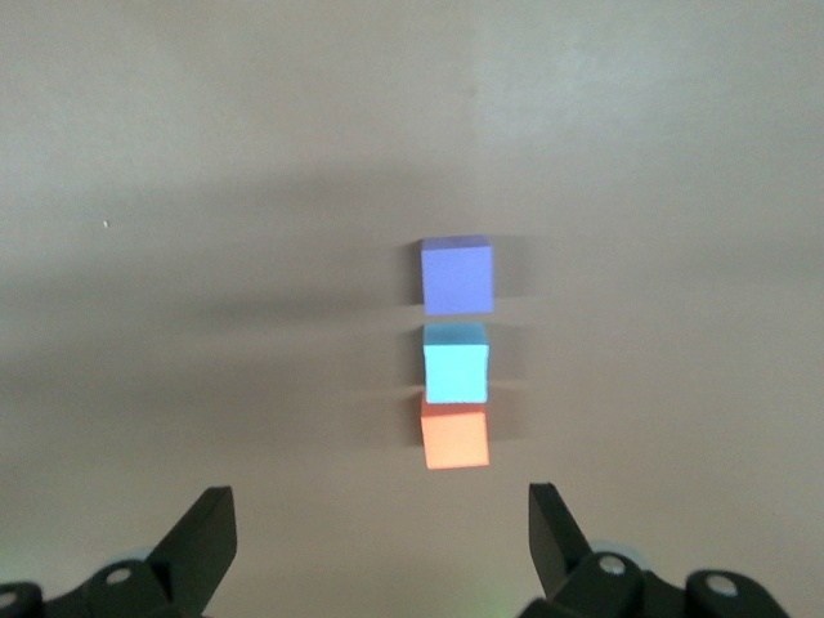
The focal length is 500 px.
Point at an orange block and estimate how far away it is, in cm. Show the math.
Position in the image: (455, 437)
Opposite edges: (421, 433), (486, 428)
Size in pixels = sqrt((486 - 421)^2 + (433 - 428)^2) = 65 px
Physical size ≈ 6.5 cm
Depth = focal length * physical size / size in pixels = 500 * 6.5 / 65 = 50.0 cm
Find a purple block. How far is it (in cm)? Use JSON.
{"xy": [457, 276], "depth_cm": 43.8}
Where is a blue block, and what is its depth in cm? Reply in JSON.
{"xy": [457, 363], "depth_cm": 47.2}
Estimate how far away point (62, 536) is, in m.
0.644
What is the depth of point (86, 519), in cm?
63.2
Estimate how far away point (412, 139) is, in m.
0.460
